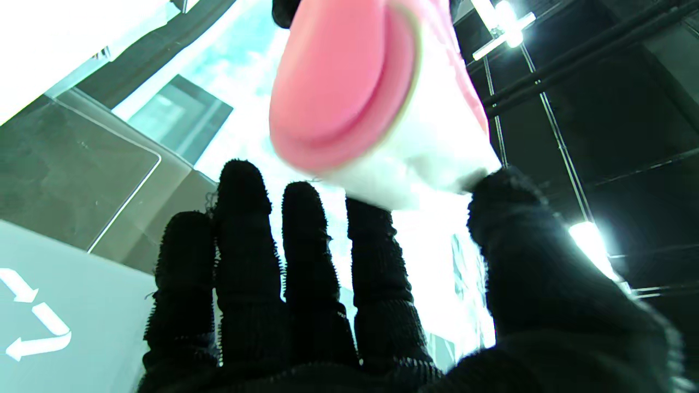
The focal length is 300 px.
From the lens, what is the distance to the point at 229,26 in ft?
2.466

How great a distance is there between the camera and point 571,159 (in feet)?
7.594

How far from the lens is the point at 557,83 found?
2.722m

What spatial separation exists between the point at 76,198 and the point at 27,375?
313 mm

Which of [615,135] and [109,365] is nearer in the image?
[109,365]

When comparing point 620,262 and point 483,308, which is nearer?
point 483,308

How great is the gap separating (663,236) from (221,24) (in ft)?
8.551

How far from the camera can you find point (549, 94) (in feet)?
8.939

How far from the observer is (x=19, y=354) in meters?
0.182

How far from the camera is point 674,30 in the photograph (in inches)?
91.08

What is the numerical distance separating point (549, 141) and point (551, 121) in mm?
219

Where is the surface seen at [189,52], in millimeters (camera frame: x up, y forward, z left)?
(325, 647, 327)

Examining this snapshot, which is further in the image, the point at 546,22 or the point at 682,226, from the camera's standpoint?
the point at 546,22

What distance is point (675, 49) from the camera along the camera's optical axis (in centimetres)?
225.4

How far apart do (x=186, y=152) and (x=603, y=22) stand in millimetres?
3723

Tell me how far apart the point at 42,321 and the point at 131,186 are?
30.4cm

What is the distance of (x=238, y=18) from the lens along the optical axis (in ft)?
2.578

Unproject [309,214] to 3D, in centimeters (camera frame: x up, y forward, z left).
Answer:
(-0.5, 11.3, 1.1)

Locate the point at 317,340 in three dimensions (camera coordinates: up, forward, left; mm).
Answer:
(-45, 96, 7)

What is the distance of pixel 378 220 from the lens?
0.107 meters

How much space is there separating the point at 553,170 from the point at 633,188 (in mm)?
484

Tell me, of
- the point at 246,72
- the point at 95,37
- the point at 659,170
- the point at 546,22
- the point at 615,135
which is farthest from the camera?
the point at 546,22

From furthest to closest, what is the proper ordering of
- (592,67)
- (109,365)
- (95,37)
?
(592,67), (95,37), (109,365)
